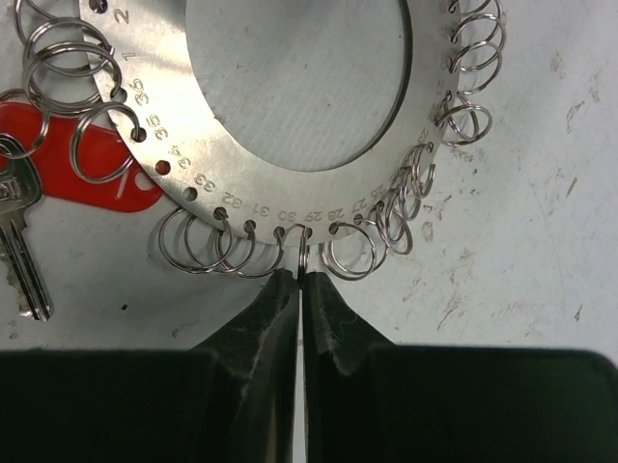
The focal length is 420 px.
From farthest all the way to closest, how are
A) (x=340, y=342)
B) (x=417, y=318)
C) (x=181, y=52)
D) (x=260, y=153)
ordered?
(x=417, y=318)
(x=260, y=153)
(x=181, y=52)
(x=340, y=342)

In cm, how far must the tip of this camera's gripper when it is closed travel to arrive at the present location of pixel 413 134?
7.8

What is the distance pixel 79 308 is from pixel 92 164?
44mm

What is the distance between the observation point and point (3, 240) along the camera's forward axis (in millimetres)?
112

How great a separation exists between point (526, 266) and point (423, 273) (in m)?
0.080

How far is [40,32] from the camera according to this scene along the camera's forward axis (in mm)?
107

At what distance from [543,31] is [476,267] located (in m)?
0.118

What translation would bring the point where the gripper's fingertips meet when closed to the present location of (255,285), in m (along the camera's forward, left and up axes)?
(0.004, 0.016, -0.002)

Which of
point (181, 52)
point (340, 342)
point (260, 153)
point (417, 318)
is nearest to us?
point (340, 342)

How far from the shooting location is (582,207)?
0.821 feet

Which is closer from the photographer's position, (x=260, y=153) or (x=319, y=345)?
(x=319, y=345)

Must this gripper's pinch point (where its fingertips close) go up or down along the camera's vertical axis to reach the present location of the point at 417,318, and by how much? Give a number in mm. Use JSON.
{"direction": "down", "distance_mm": 24}

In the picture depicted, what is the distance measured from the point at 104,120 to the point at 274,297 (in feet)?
0.227

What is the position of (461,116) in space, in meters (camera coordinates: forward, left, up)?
(0.183, -0.067, 0.051)

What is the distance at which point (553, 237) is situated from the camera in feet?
0.793

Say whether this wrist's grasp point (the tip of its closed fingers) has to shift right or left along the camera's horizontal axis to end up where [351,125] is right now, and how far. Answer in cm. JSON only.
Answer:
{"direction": "right", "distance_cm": 2.0}

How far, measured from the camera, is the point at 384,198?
17.3cm

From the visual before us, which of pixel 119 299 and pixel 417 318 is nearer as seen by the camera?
pixel 119 299

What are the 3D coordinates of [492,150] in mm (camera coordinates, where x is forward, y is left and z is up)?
(200, -88, 39)

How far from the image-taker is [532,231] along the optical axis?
23.0cm

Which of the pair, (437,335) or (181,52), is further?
(437,335)

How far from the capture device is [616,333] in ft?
1.016

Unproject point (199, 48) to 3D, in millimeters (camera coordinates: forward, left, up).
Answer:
(126, 33, 55)

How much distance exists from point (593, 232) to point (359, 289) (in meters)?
0.181

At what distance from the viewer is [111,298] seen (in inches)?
5.10

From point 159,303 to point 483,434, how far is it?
4.88 inches

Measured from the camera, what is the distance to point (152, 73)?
120mm
